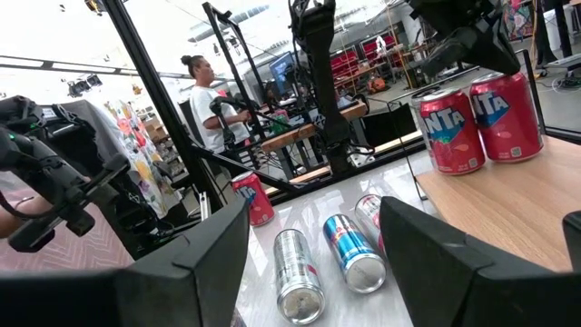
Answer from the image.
side-to-side offset of the board at pixel 507,195 from fingertips 0.252 meters to the right
would 0.5 meters of forward travel leave the gripper short of the board at pixel 507,195
Yes or no? no
